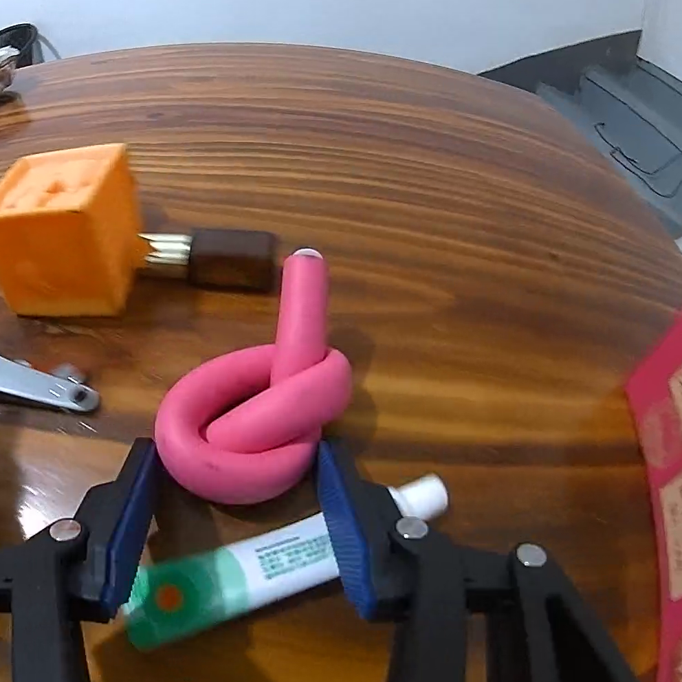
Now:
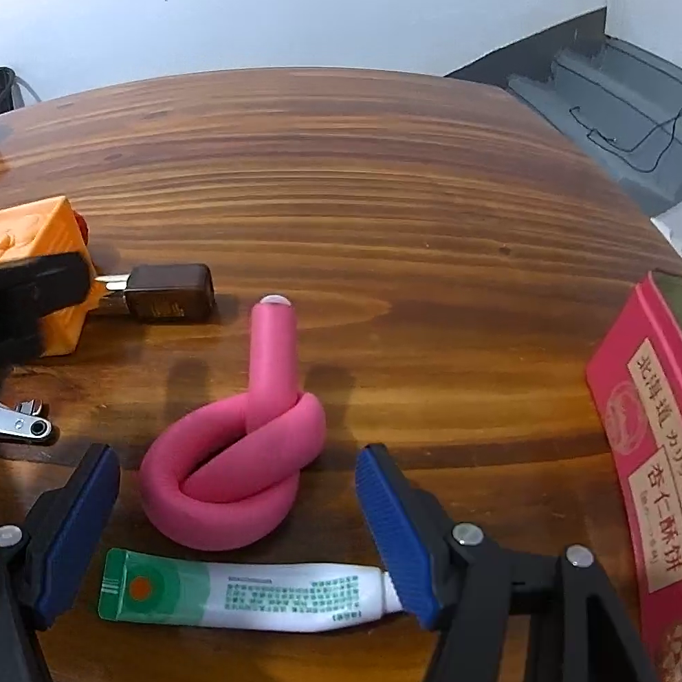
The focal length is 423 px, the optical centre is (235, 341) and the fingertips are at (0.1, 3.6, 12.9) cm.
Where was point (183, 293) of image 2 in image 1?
[254, 261]
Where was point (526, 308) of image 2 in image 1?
[573, 317]
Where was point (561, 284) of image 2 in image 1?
[607, 298]
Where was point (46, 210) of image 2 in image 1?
[100, 155]
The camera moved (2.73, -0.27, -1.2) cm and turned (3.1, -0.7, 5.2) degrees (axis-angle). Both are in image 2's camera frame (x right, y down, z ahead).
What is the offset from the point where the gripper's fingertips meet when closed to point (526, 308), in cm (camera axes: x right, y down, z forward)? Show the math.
In image 1: (573, 317)
Lens distortion: too large to triangulate
Depth ~ 17.5 cm
Right of the camera ~ 14.6 cm
Down from the camera ~ -1.6 cm
Offset = (right, down, depth) - fingertips = (14.6, -1.6, 17.5) - (0.1, 3.6, 12.9) = (14.5, -5.2, 4.6) cm
Between the fingers? no
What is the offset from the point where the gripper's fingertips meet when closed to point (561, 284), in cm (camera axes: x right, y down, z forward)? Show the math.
In image 1: (607, 298)
Lens distortion: too large to triangulate
Depth ~ 18.4 cm
Right of the camera ~ 18.3 cm
Down from the camera ~ -3.2 cm
Offset = (right, down, depth) - fingertips = (18.3, -3.2, 18.4) - (0.1, 3.6, 12.9) = (18.2, -6.8, 5.5) cm
Between the fingers? no
